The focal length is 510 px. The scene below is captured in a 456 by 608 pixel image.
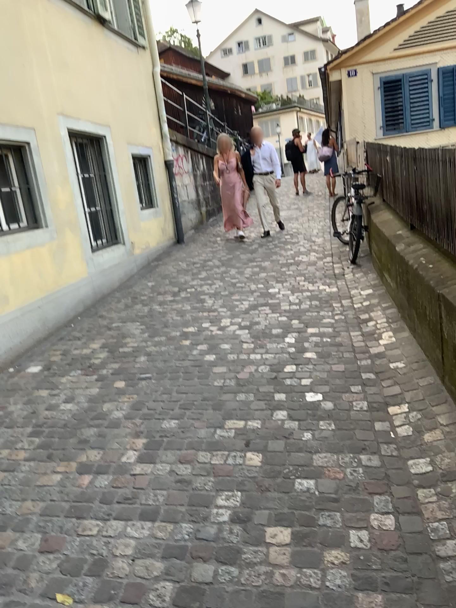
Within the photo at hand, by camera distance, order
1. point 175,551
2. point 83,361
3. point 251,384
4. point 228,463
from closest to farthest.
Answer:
1. point 175,551
2. point 228,463
3. point 251,384
4. point 83,361

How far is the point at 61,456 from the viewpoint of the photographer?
265 cm

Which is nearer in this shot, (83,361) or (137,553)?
(137,553)

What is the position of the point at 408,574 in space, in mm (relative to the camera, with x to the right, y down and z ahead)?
(623, 945, 1760)

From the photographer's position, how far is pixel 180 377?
3.43 metres

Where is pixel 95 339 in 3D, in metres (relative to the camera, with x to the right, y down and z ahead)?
(-1.14, 0.32, 4.31)

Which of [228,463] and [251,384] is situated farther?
[251,384]

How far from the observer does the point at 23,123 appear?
16.0 ft

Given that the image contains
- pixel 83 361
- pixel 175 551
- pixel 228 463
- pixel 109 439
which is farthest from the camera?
pixel 83 361

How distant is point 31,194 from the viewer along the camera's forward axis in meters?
4.83

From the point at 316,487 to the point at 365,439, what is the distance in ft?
1.41

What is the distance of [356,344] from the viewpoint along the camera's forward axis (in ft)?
11.9

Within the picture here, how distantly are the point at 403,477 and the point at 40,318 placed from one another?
3.31 m

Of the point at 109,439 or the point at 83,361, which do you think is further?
the point at 83,361

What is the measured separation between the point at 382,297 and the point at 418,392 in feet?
5.90

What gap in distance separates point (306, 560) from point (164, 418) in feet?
4.25

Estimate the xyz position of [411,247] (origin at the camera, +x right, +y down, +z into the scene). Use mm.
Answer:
(1273, -386, 3551)

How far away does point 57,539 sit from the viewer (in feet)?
6.81

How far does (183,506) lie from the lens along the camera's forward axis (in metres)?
2.20

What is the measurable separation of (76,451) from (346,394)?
5.08 ft

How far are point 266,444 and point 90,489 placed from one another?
2.88 ft

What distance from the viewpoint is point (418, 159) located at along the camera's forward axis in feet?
11.0

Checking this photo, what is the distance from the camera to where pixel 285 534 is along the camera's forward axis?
1.99m
